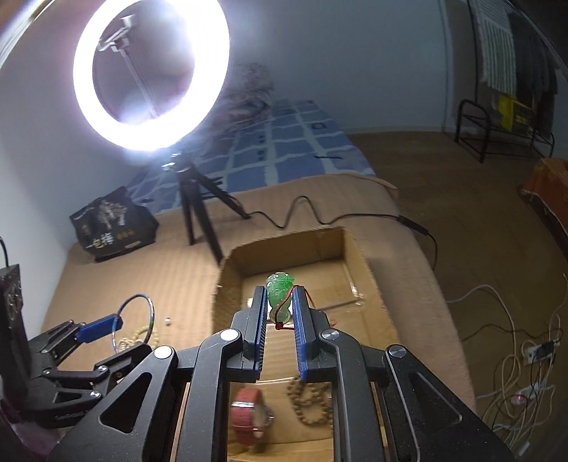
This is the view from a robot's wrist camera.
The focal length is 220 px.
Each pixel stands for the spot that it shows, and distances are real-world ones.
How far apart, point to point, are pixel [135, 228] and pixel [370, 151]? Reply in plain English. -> Pixel [370, 151] lies at a distance from pixel [135, 228] of about 128 cm.
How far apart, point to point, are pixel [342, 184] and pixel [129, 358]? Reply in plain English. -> Pixel [129, 358] lies at a distance from pixel [342, 184] of about 46 cm.
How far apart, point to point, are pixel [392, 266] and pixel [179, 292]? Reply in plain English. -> Pixel [179, 292] lies at a distance from pixel [392, 266] of about 34 cm.
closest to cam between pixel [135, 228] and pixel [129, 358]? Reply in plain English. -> Checking pixel [135, 228] against pixel [129, 358], the one with less depth is pixel [129, 358].
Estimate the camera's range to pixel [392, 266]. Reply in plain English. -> The camera sees pixel [392, 266] at a depth of 29 cm.
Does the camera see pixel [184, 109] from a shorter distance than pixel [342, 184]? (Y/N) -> Y
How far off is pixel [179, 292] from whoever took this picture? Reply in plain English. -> As far as I can tell, pixel [179, 292] is 33 cm from the camera.
